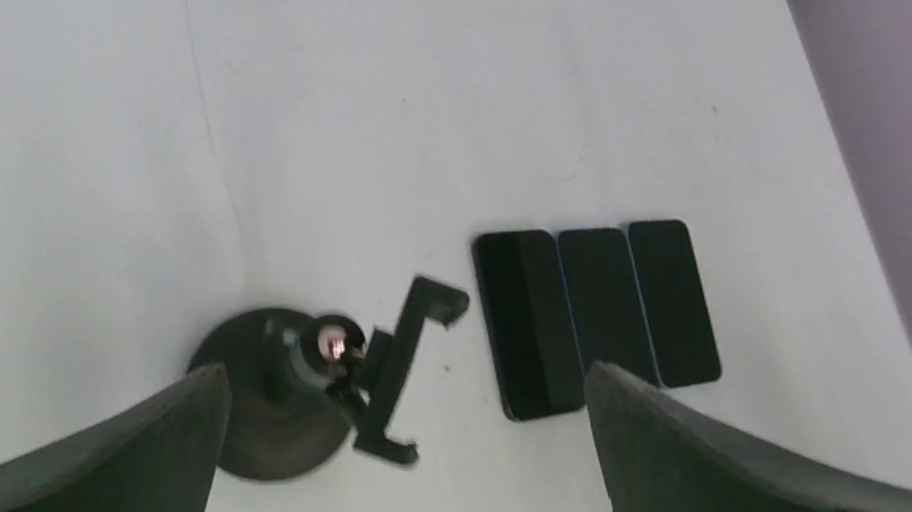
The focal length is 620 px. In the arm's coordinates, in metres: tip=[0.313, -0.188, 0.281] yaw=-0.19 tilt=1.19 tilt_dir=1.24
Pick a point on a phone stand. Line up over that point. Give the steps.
Phone stand: at (282, 413)
Where the gripper would land: (272, 430)
Offset right in the image ≈ 0.005 m
Offset up in the image ≈ 0.011 m
Image right, in the arm's axes = (cos(yaw), sin(yaw)) = (cos(-0.19), sin(-0.19)) = (0.982, -0.189)
Image up, in the arm's axes = (-sin(yaw), cos(yaw)) = (0.189, 0.982)
Move = offset right × image right + offset up × image up = 0.005 × (0.982, -0.189) + 0.011 × (0.189, 0.982) = (0.007, 0.010) m
Target = tip + move = (0.313, -0.188) + (0.007, 0.010) = (0.320, -0.178) m
Distance to move = √(0.007² + 0.010²) = 0.012 m
Lined up before the move (within 0.02 m)? 0.012 < 0.02, so yes
